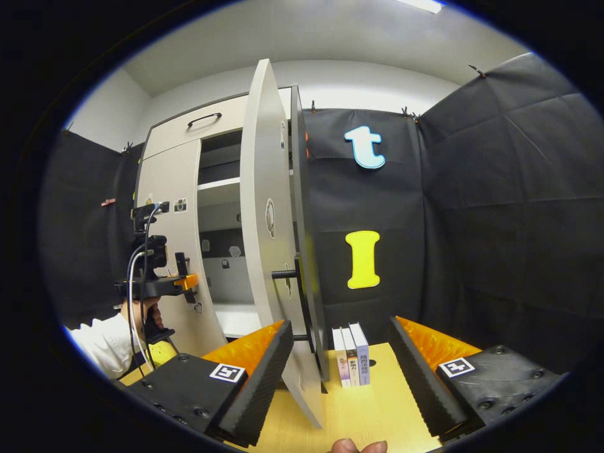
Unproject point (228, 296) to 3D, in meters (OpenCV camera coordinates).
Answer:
(-0.325, 0.329, 0.772)

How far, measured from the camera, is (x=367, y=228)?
91.4 cm

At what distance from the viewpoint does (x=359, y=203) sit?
3.028 feet

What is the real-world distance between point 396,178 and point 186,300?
1.052 meters

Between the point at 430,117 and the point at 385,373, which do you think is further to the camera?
the point at 430,117

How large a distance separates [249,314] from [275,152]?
58.5 centimetres

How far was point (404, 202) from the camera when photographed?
36.33 inches

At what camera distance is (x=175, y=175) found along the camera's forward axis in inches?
17.94

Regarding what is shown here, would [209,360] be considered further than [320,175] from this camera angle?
No

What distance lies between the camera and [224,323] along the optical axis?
1.759ft

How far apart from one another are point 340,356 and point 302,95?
149.2 centimetres

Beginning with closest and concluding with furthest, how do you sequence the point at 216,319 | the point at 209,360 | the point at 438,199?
1. the point at 209,360
2. the point at 216,319
3. the point at 438,199

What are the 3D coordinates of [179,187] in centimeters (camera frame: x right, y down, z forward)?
(-32.6, -11.6, 45.2)

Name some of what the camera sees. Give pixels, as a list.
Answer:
- wooden worktop (366, 409)

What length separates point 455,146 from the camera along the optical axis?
655 mm

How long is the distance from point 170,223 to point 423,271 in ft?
3.637

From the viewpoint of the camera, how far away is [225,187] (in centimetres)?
51.6

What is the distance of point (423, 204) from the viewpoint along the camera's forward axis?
3.037ft
